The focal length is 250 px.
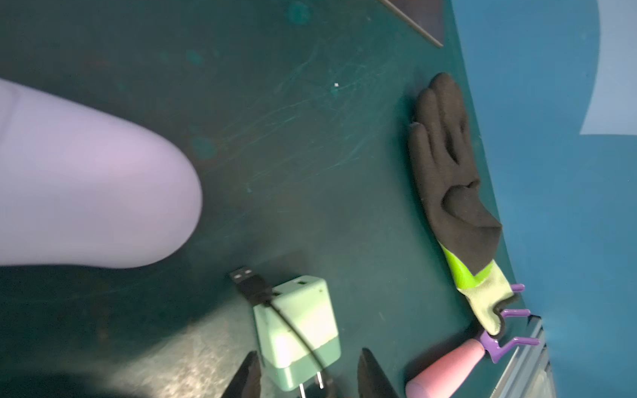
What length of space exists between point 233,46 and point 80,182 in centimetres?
10.8

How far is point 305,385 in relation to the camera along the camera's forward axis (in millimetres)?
159

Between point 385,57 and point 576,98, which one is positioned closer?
point 385,57

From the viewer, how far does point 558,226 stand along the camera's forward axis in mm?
331

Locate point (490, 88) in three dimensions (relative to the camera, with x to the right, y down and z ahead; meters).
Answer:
(0.215, -0.130, 0.333)

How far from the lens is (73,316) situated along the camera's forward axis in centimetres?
10.0

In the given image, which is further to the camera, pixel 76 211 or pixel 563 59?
pixel 563 59

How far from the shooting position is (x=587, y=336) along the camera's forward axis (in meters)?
0.34

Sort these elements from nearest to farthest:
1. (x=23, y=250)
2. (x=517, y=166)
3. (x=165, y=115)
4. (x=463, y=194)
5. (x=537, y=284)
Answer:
(x=23, y=250) → (x=165, y=115) → (x=463, y=194) → (x=517, y=166) → (x=537, y=284)

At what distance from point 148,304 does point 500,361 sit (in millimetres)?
385

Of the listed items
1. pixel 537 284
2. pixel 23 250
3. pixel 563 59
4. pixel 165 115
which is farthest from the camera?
pixel 537 284

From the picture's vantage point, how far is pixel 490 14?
31.3 centimetres

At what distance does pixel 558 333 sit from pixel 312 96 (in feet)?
1.52

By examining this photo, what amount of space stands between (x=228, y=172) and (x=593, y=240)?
1.372ft

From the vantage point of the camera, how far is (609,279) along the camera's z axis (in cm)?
31.3

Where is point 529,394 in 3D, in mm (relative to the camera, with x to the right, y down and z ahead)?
(286, 248, 343)

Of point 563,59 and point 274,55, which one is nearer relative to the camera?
point 274,55

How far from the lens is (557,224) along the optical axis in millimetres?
331

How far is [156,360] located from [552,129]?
1.395ft

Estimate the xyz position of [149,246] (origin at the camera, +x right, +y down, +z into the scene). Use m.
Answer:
(-0.066, 0.018, 0.096)

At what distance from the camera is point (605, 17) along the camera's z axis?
262mm

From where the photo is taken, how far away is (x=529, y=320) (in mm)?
375

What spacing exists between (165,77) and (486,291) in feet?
1.06
